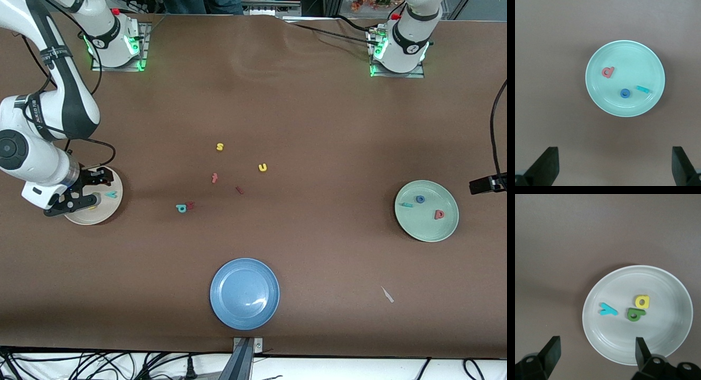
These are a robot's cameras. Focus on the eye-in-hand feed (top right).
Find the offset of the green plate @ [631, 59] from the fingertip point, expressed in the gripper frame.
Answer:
Right by 1.9cm / up by 8.1cm / forward by 32.7cm
